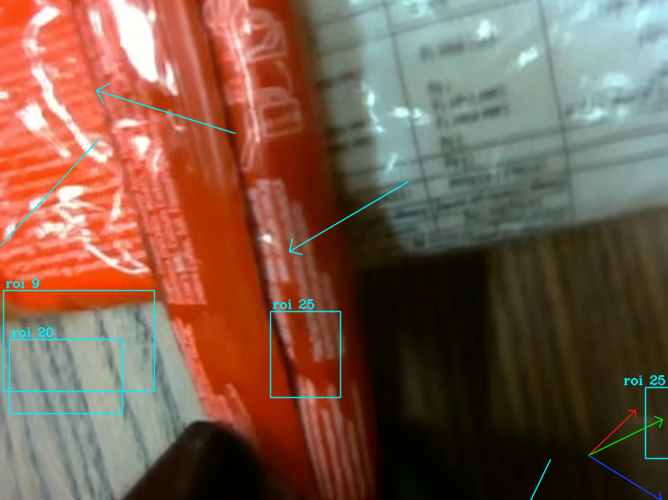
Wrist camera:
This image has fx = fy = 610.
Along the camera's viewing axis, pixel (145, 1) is 6.7 centimetres out.
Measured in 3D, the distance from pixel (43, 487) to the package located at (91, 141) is 7.5 centimetres.
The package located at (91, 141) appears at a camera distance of 8.4 centimetres.
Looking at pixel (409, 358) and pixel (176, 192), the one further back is pixel (409, 358).
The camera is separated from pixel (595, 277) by 9.5 centimetres.
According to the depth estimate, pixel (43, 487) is 11.9 centimetres from the camera.
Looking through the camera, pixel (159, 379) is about 11.3 centimetres away.
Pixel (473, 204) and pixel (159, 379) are 6.9 centimetres apart.
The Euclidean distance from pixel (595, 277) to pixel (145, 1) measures 7.5 centimetres.
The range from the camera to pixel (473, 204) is 7.7 centimetres.
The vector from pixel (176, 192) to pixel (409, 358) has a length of 4.9 centimetres.
